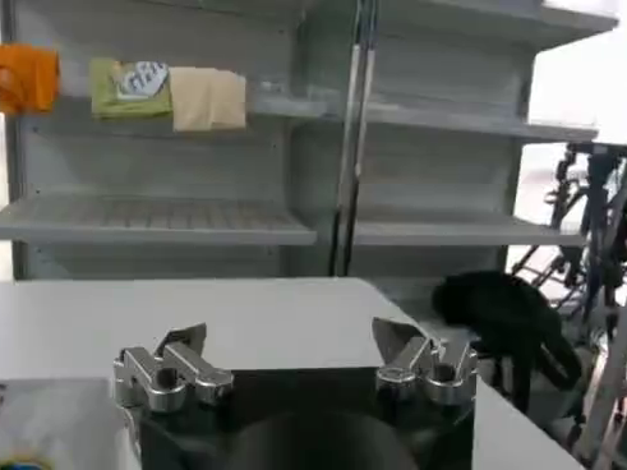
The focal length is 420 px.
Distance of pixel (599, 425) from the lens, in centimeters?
About 141.1 centimeters.

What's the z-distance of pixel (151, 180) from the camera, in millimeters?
Looks like 1448 millimeters.

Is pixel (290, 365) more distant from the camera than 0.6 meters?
no

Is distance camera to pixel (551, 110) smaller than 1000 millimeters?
no

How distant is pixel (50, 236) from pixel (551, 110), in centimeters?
I'd say 204.9 centimeters.

